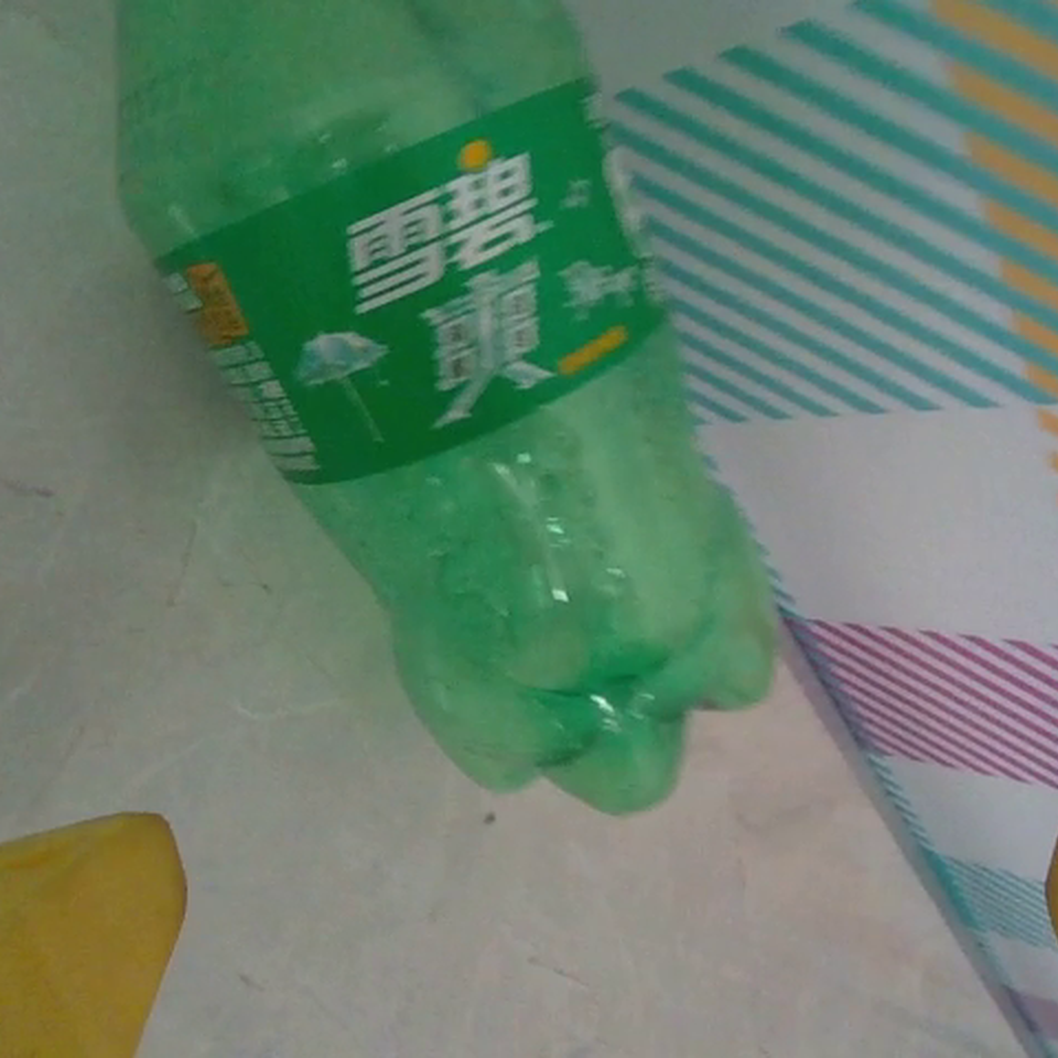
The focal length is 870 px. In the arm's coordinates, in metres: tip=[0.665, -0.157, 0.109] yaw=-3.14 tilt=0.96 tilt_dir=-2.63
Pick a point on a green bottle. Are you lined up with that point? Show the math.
Green bottle: at (463, 419)
Going straight down, the gripper lands at: (258, 741)
Offset right in the image ~ -0.004 m
Offset up in the image ~ 0.048 m
Image right, in the arm's axes = (cos(yaw), sin(yaw)) = (cos(-3.14), sin(-3.14)) = (-1.000, -0.002)
Image up, in the arm's axes = (-sin(yaw), cos(yaw)) = (0.002, -1.000)
Move = offset right * image right + offset up * image up = -0.004 * (-1.000, -0.002) + 0.048 * (0.002, -1.000) = (0.004, -0.048) m
Target = tip + move = (0.665, -0.157) + (0.004, -0.048) = (0.669, -0.205) m
Length of the move = sqrt(0.004**2 + (-0.048)**2) = 0.048 m
Lined up (within 0.02 m)? 0.048 >= 0.02, so no
